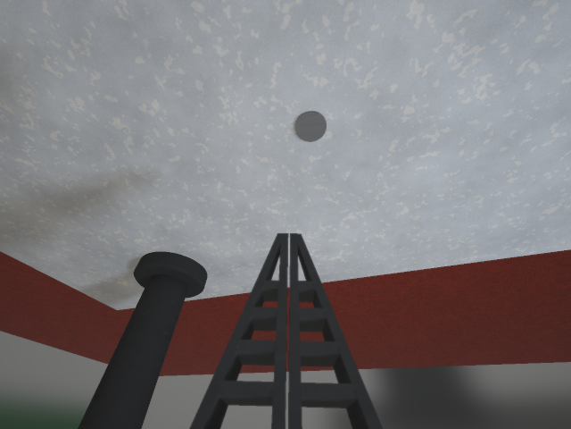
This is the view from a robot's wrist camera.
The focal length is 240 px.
Prompt: What's the depth of the coin @ 310,126 in this frame?
1) 17.5 cm
2) 8.7 cm
Response: 1

Prompt: What's the depth of the spot at pixel 482,79 in this frame?
1) 15.1 cm
2) 21.3 cm
Response: 1

Prompt: What's the depth of the spot at pixel 22,36 in this frame?
1) 22.4 cm
2) 14.5 cm
Response: 2

Prompt: What's the depth of the spot at pixel 343,150 in this frame?
1) 19.0 cm
2) 30.5 cm
Response: 1

